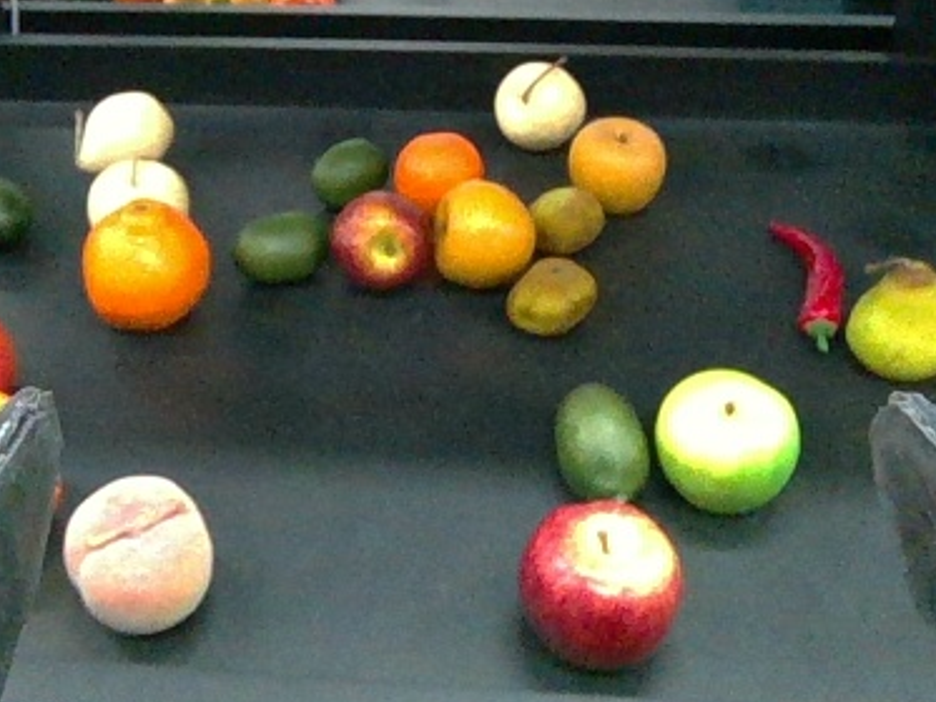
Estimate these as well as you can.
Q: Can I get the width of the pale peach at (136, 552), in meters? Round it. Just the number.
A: 0.07
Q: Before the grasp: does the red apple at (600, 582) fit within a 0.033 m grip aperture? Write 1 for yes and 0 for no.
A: 0
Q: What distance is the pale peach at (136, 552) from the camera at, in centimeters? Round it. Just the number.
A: 51
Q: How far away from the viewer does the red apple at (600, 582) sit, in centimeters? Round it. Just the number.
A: 49
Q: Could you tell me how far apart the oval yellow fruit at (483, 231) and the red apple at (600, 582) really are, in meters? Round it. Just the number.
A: 0.34
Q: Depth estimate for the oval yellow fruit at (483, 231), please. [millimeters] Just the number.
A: 789
